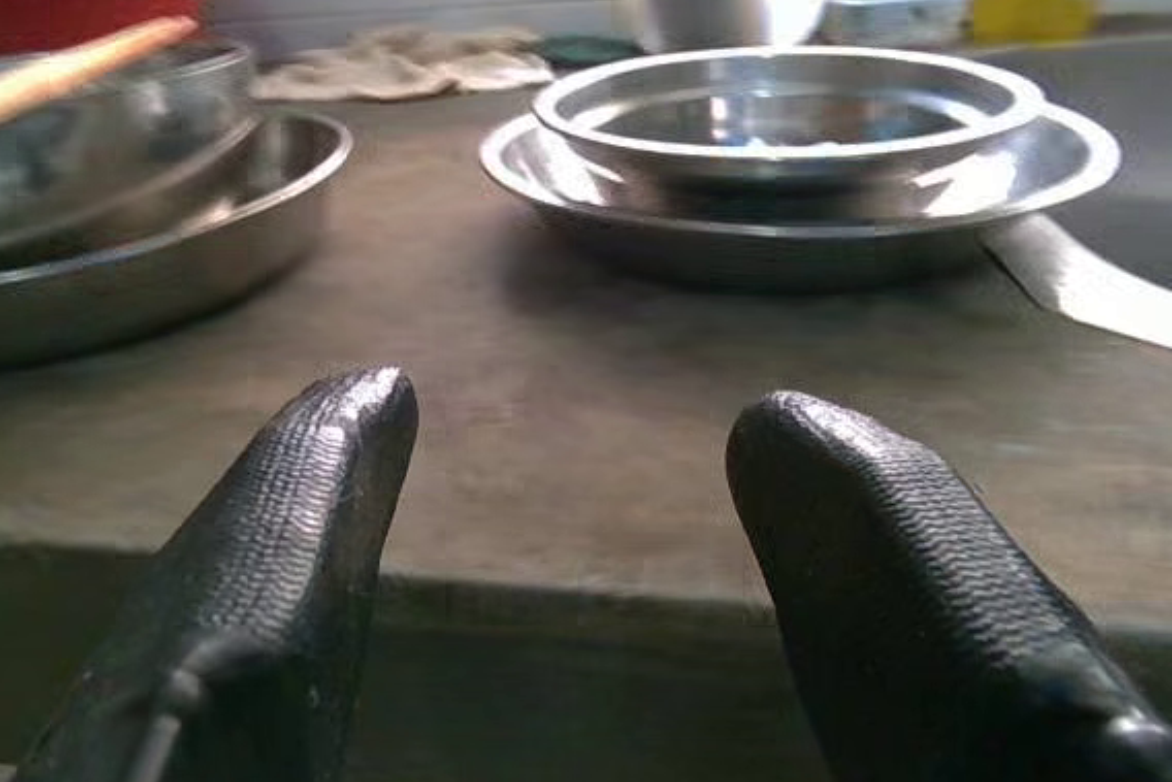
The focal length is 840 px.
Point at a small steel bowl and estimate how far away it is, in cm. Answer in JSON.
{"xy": [826, 116], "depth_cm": 29.7}
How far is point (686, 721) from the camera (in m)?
0.146
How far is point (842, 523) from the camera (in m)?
0.076
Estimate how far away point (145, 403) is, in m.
0.206
